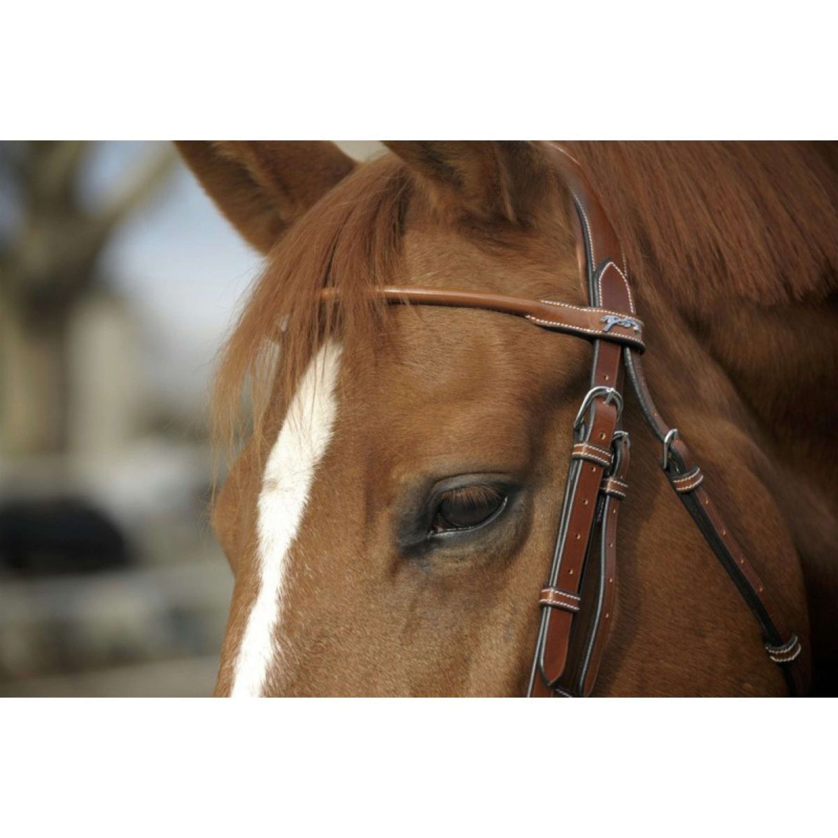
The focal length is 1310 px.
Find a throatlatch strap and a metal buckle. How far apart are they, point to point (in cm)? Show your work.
Throatlatch strap: at (721, 535), depth ≈ 71.2 cm
Metal buckle: at (592, 396), depth ≈ 69.6 cm
Offset in the image plane ≈ 10.4 cm
Depth offset = 71.2 − 69.6 = 1.6 cm
Straight-line distance = √(offset in the image plane² + depth offset²) = √(10.4² + 1.6²) = 10.5 cm
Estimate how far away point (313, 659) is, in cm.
67.2
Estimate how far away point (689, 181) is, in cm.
76.3
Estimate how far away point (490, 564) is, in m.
0.682
